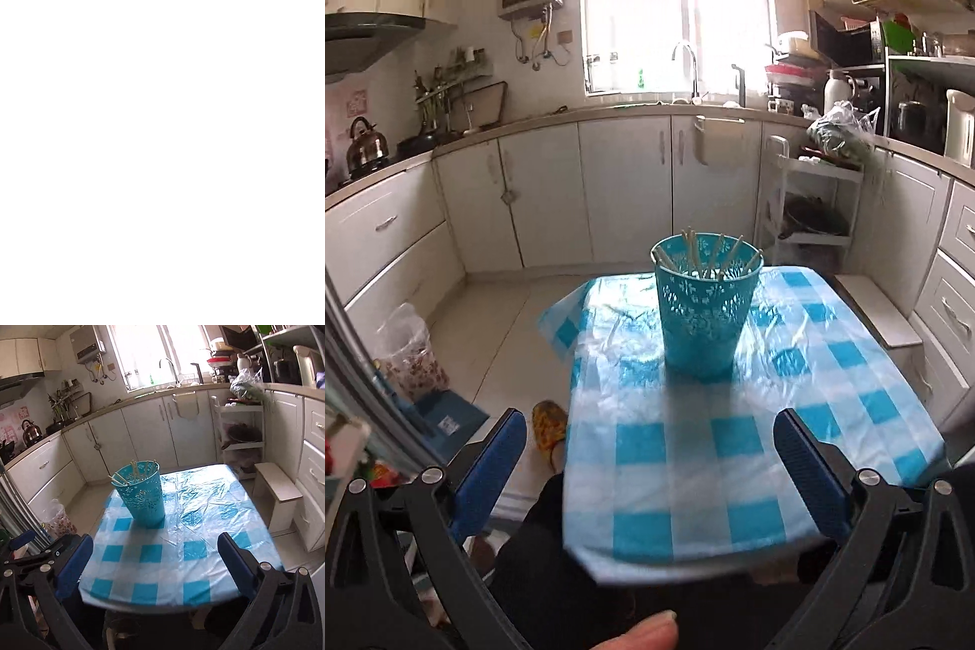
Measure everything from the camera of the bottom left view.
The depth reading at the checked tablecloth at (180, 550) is 36 cm.
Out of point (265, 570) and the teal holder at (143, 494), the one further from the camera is the teal holder at (143, 494).
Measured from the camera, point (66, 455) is 142 cm away.
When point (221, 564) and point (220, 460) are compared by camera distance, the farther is point (220, 460).
